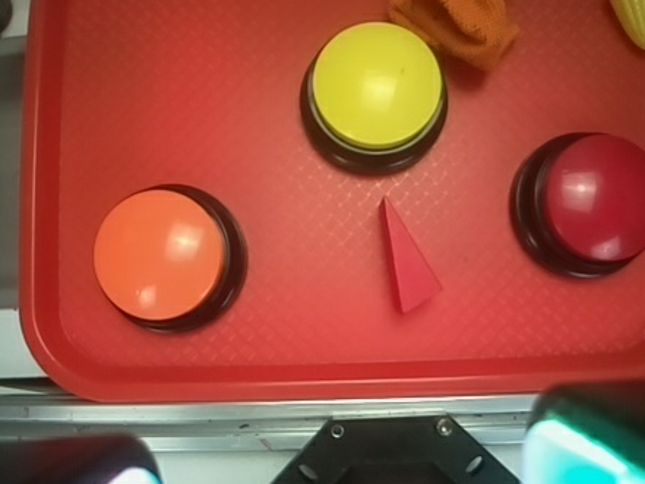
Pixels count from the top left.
<question>camera to the point at column 360, row 398 distance pls
[cm] No need to be exact. Just the number.</question>
<answer>27</answer>
<question>camera to the point at column 379, row 262 distance pls
[cm] No need to be exact. Just the number.</question>
<answer>29</answer>
<question>camera to the point at column 546, row 43 distance pls
[cm] No need to be exact. Just the number.</question>
<answer>30</answer>
<question>camera to the point at column 59, row 19 distance pls
[cm] No need to be exact. Just the number.</question>
<answer>31</answer>
<question>camera to the point at column 518, row 113 distance pls
[cm] No need to be exact. Just the number.</question>
<answer>30</answer>
<question>camera to the point at column 496, row 6 distance pls
[cm] No need to be exact. Just the number.</question>
<answer>26</answer>
